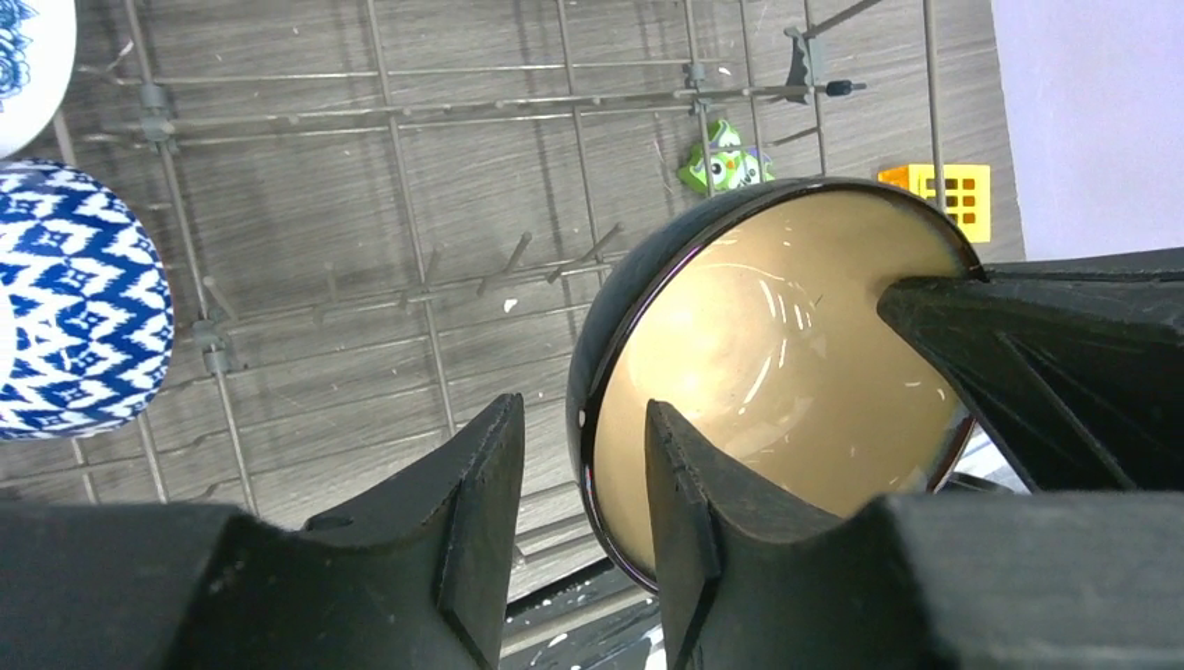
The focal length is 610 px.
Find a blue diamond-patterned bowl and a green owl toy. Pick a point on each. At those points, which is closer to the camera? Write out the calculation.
Blue diamond-patterned bowl: at (84, 286), depth ≈ 21.3 cm
Green owl toy: at (737, 161), depth ≈ 43.0 cm
Comparison: 21.3 < 43.0
Answer: blue diamond-patterned bowl
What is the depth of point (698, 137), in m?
0.44
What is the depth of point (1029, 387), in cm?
14.9
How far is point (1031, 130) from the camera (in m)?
0.57
